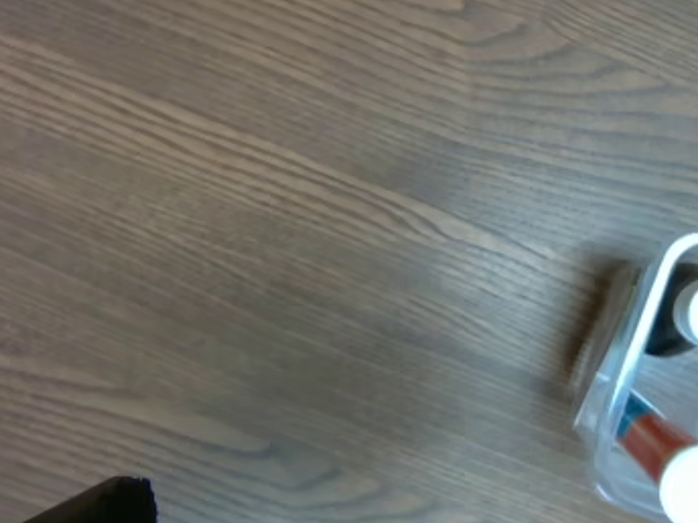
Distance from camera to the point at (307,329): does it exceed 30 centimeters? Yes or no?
yes

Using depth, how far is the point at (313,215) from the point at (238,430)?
approximately 12.9 centimeters

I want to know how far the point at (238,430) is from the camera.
approximately 38.8 centimeters

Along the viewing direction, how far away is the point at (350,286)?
approximately 38.4 centimeters

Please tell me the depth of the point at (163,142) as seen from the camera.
approximately 39.7 centimeters

